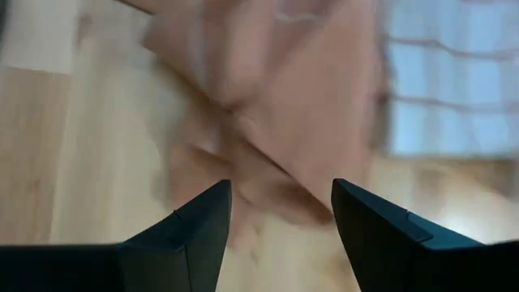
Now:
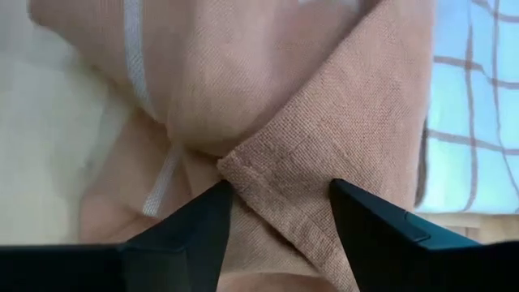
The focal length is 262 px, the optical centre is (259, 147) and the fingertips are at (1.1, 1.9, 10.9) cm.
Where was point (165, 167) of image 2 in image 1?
[214, 124]
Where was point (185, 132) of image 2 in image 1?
[222, 99]
